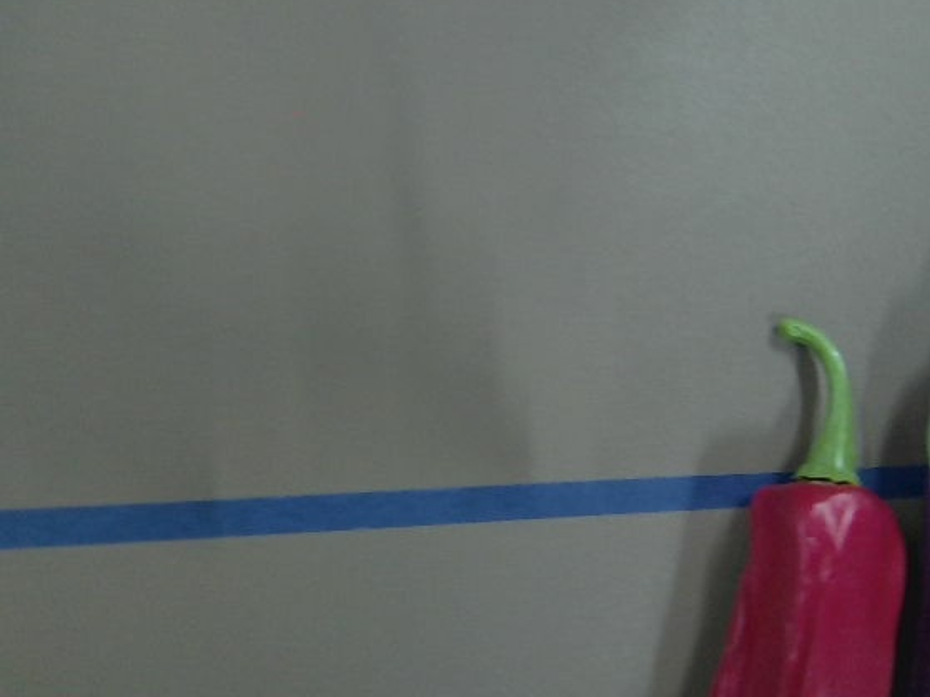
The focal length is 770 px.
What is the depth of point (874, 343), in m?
0.24
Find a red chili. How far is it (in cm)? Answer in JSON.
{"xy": [816, 621], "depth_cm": 19.9}
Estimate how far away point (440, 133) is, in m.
0.23
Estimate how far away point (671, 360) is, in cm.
23.2
